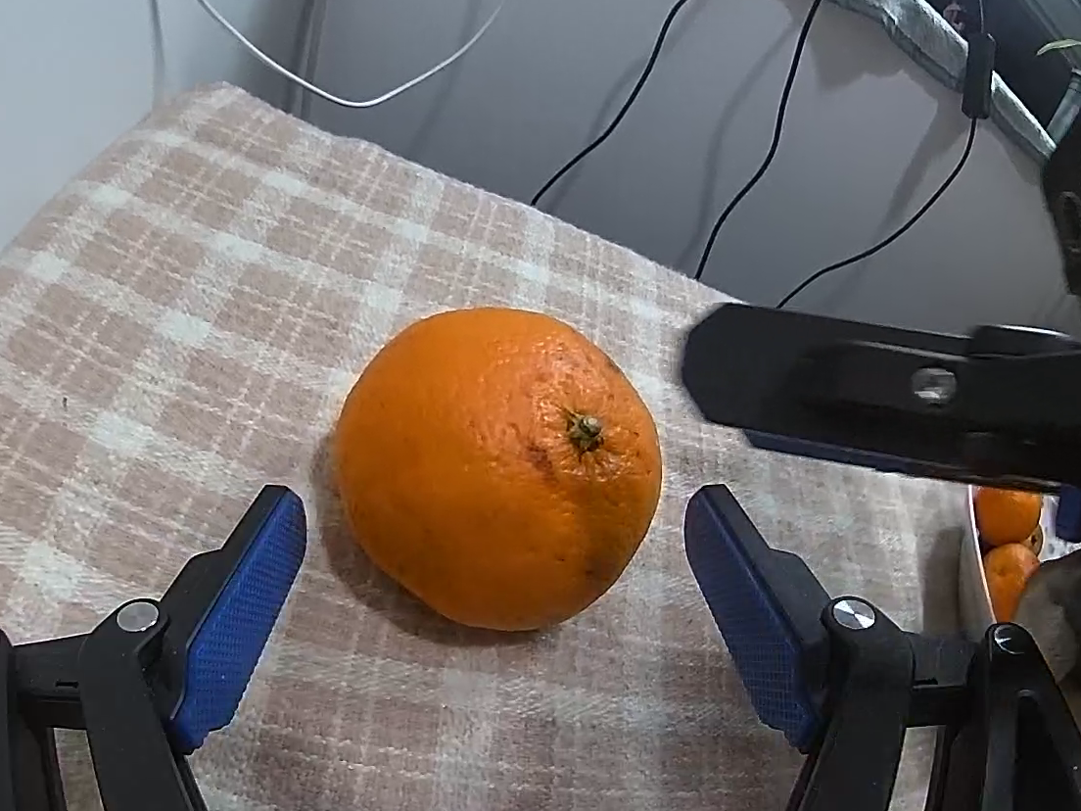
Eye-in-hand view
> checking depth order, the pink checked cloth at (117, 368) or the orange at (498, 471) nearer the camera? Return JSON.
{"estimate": "orange"}
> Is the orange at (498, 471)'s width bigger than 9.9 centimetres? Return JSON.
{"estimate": false}
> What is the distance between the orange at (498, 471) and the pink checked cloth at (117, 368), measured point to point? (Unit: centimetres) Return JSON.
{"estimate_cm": 10.5}
